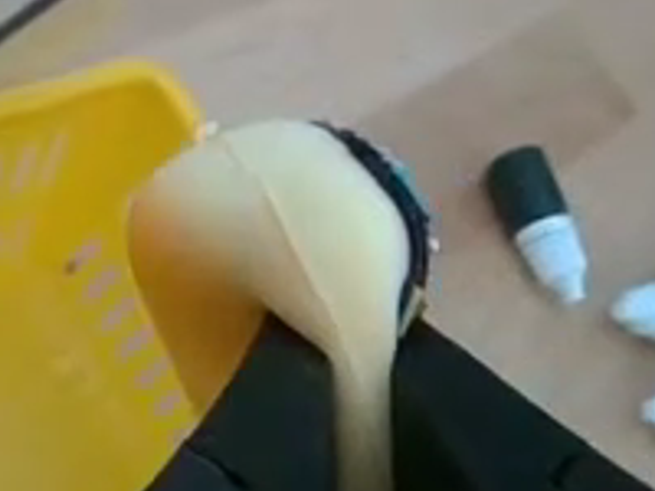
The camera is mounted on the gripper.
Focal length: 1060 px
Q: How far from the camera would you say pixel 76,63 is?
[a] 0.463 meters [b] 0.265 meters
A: b
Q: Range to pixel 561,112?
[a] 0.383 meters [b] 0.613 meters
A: a
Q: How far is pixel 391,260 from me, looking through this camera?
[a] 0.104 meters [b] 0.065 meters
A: a
